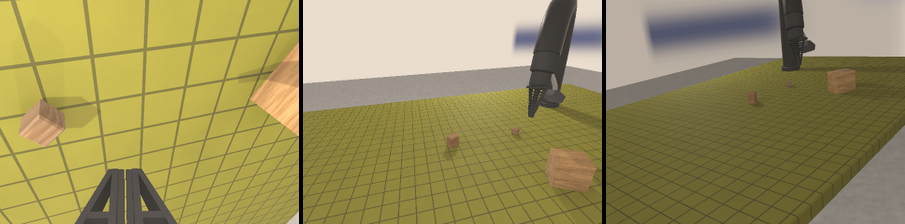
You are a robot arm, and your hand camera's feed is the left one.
Distance from the fingertips to the cube at (x=42, y=123): 7.0 centimetres.
